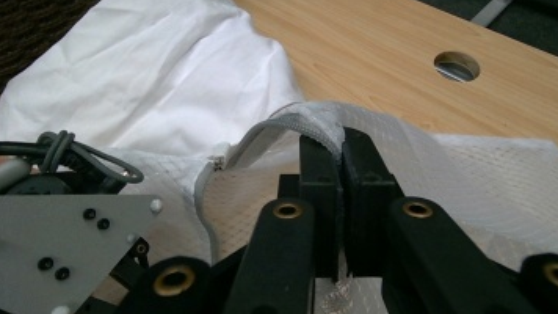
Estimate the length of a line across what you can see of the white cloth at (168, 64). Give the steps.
Actual size ~ 22.5 cm
Edges: (46, 54), (292, 76)
Size in the image = sqrt((292 - 46)**2 + (76 - 54)**2) = 247 px
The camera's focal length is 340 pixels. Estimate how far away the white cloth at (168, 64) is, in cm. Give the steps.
Distance from the camera = focal length * actual size / size in the image = 340 * 22.5 / 247 = 31.0 cm
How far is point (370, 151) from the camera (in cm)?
9.2
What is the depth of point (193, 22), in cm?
31.0
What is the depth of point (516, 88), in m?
0.35
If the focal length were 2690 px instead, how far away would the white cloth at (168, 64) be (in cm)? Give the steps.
Distance from the camera = focal length * actual size / size in the image = 2690 * 22.5 / 247 = 245.0 cm
